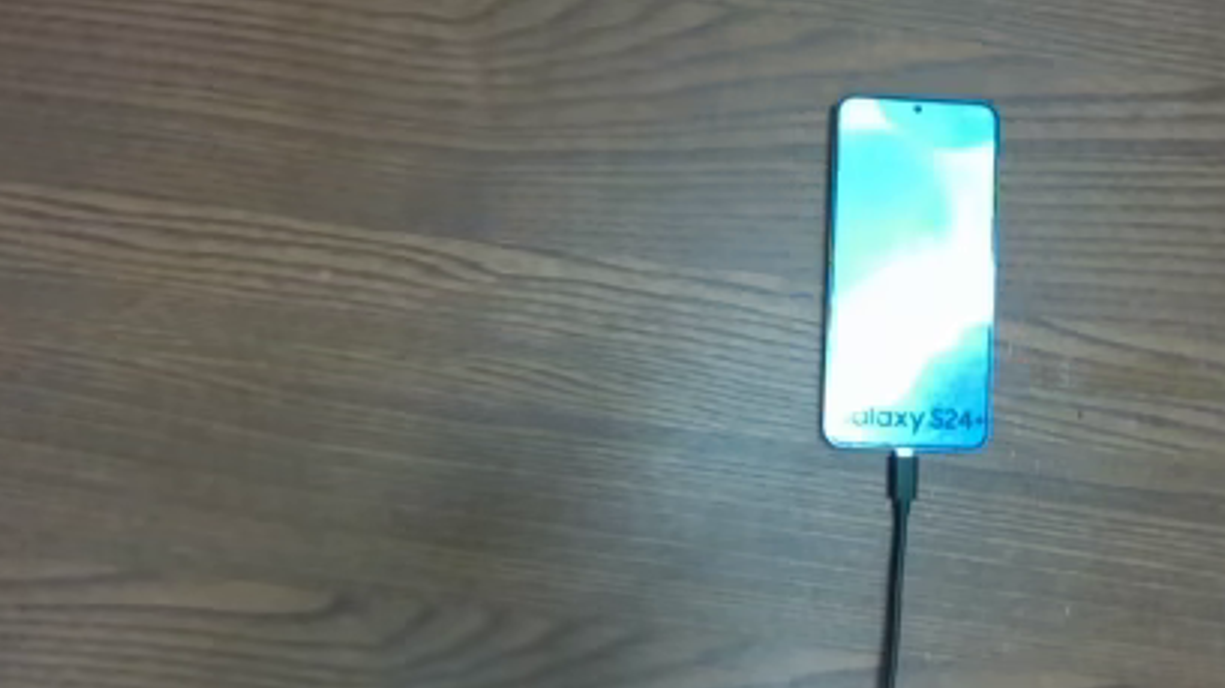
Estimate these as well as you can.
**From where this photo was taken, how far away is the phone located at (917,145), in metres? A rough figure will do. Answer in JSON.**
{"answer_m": 0.44}

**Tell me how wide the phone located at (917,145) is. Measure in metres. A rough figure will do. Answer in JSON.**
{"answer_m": 0.08}

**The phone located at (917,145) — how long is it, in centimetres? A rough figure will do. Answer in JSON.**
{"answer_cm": 16}

